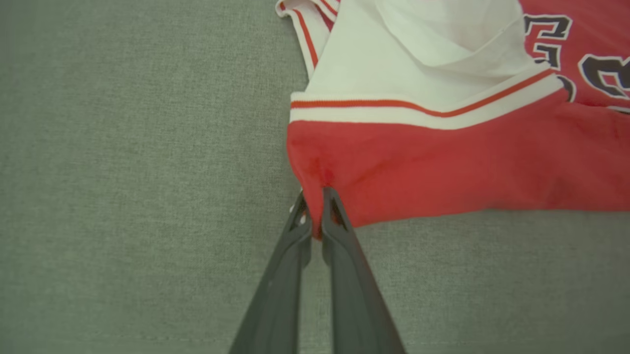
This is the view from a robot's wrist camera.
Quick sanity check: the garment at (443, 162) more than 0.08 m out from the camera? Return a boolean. true
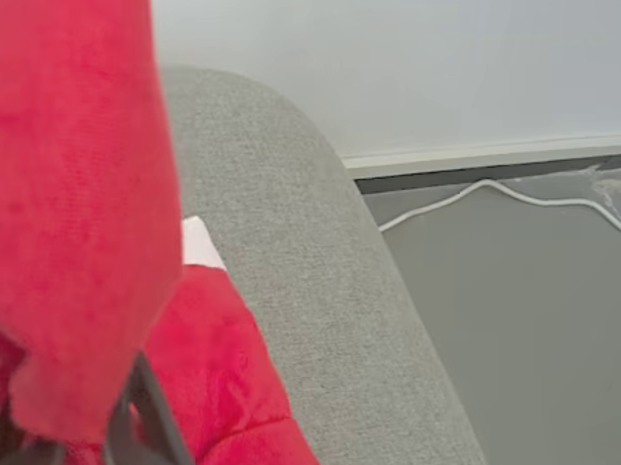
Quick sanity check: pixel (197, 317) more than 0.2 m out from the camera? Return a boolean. true
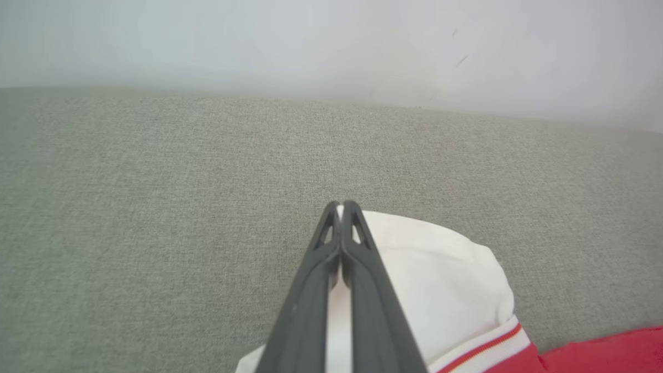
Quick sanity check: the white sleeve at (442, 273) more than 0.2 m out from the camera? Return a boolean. false
